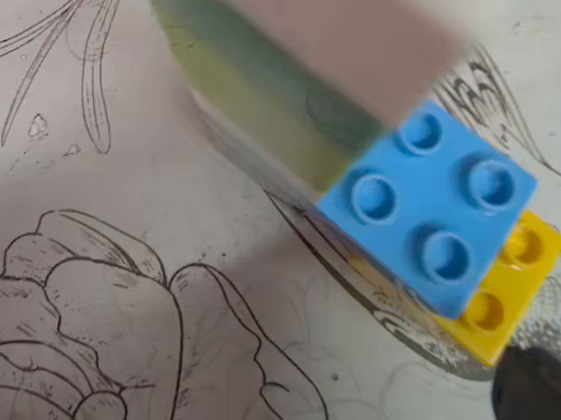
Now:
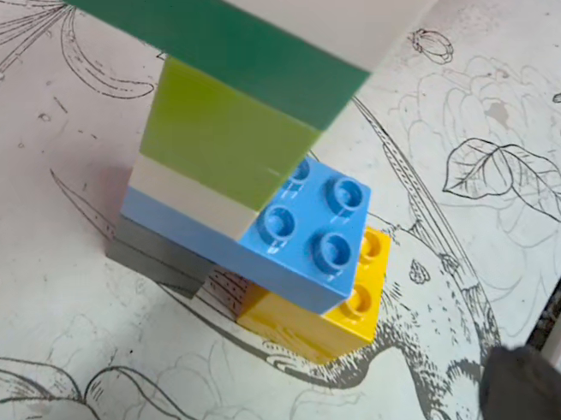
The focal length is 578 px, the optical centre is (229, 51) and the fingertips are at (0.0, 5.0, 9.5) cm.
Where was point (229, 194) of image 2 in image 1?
[278, 158]
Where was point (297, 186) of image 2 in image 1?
[416, 155]
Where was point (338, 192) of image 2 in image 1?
[478, 177]
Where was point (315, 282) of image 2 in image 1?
[410, 285]
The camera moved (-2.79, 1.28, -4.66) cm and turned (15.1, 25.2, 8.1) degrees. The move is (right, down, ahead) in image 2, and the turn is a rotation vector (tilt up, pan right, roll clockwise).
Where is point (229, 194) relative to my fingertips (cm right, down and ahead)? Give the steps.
Same point in image 1: (278, 158)
Lens distortion: small
Corrected for the turn = (278, 158) rotated by (-15.1, -25.2, -8.1) degrees = (36, 352)
Shift in x = 36 - 229 = -193 px
Pixels from centre = 36 - 229 = -193 px
Depth = (focal length * move right - pixels from centre * move ahead) / shift = (578 * (-2.79) - (-193) * (-4.66)) / (-193) = (-1612.62 - 899.38) / (-193) = -2512 / (-193) = 13.0 cm
Right of the camera: about 0.0 cm
Down from the camera: about 3.0 cm
Offset = (right, down, depth) - fingertips = (0.0, 3.0, 13.0) - (0.0, 5.0, 9.5) = (0.0, -2.0, 3.5) cm
Would closing now pinch that exact spot? no
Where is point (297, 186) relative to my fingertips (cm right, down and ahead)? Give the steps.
Same point in image 1: (416, 155)
Lens distortion: small
Corrected for the turn = (416, 155) rotated by (-15.1, -25.2, -8.1) degrees = (183, 305)
Shift in y = 305 - 186 = 119 px
Pixels from centre = 305 - 51 = 254 px
Depth = (focal length * move down - pixels from centre * move ahead) / shift = (578 * 1.28 - 254 * (-4.66)) / 119 = (739.84 - (-1183.64)) / 119 = 1923.48 / 119 = 16.2 cm
Right of the camera: about 1.9 cm
Down from the camera: about 3.5 cm
Offset = (right, down, depth) - fingertips = (1.9, 3.5, 16.2) - (0.0, 5.0, 9.5) = (1.9, -1.5, 6.7) cm
Would closing now pinch that exact spot? no
